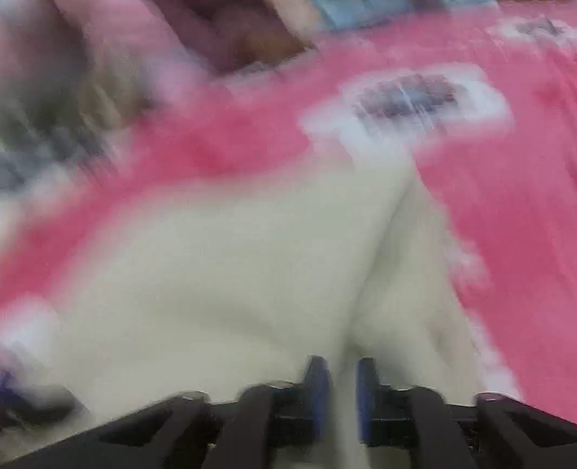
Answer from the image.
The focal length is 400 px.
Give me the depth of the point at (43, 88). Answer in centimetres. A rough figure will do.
89 centimetres
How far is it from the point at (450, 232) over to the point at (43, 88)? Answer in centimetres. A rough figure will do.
107 centimetres
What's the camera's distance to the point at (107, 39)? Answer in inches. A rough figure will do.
30 inches
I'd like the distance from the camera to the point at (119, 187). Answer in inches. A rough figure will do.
23 inches
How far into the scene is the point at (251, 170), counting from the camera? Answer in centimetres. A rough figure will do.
46 centimetres
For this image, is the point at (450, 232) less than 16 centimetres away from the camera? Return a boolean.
false
